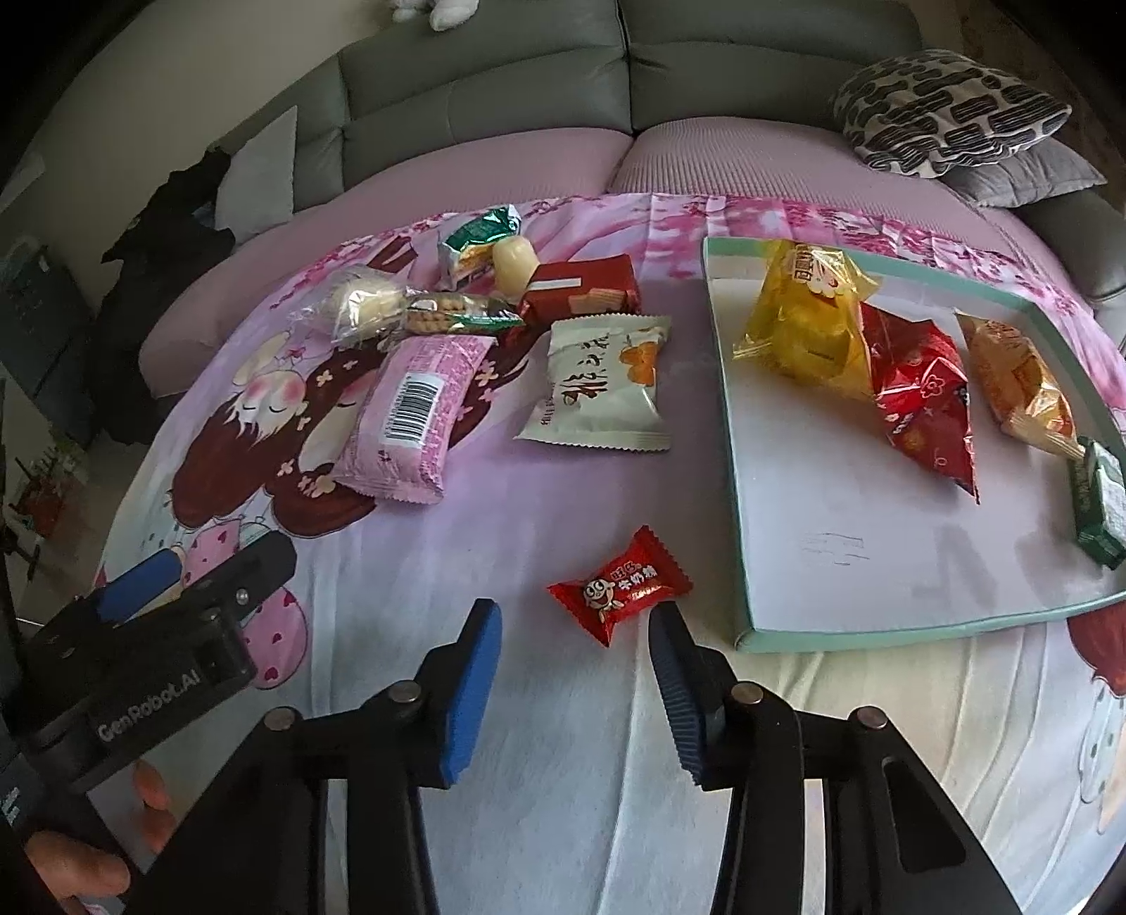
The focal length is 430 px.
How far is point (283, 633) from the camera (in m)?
0.165
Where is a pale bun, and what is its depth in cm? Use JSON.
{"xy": [359, 303], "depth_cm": 25.0}
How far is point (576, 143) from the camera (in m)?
0.591
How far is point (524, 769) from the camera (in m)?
0.124
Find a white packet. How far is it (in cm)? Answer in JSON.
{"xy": [599, 381], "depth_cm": 18.6}
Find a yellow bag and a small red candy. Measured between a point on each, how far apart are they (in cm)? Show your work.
Yellow bag: at (810, 317), depth ≈ 15.4 cm
Small red candy: at (620, 585), depth ≈ 13.9 cm
Difference across the image ≈ 13.7 cm
Depth difference = 15.4 - 13.9 = 1.5 cm
Total distance = √(difference across the image² + depth difference²) = √(13.7² + 1.5²) = 13.8 cm
